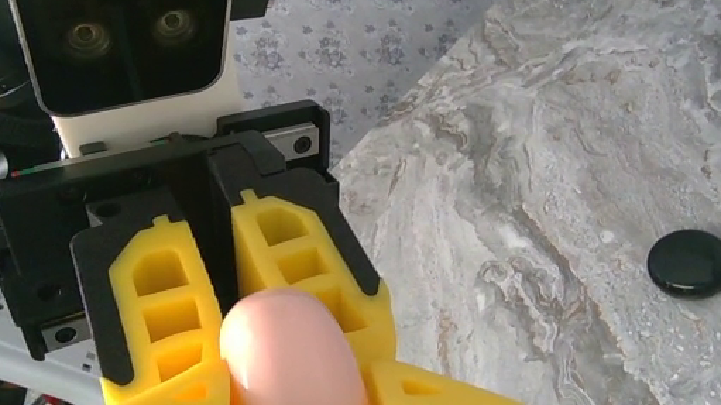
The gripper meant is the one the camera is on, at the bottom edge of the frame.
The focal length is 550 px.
Is the disc positioned to the left or right of the gripper in this frame? Return JSON.
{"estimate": "right"}
